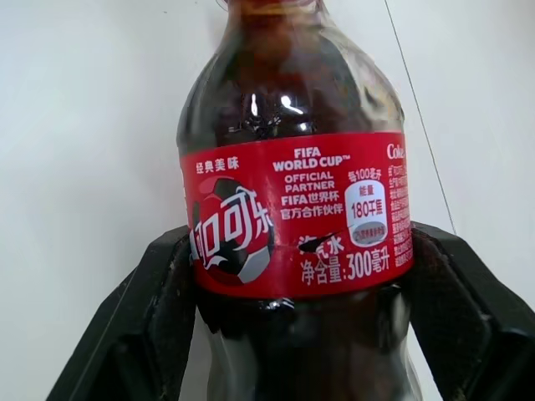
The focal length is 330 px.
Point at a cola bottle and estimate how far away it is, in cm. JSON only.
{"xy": [290, 141], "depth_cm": 6.7}
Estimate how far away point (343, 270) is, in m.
0.068
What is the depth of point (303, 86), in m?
0.070
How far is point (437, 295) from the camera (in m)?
0.072
